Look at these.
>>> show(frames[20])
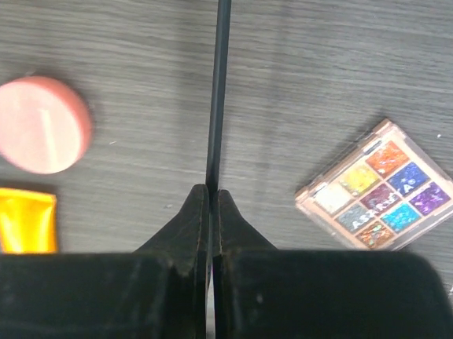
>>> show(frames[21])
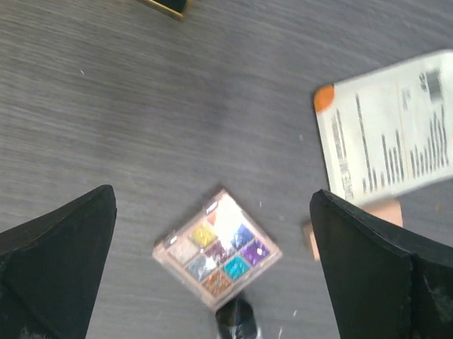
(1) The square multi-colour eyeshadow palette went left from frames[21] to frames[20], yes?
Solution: no
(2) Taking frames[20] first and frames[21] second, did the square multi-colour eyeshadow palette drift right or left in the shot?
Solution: left
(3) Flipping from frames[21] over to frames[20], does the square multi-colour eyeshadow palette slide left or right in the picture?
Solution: right
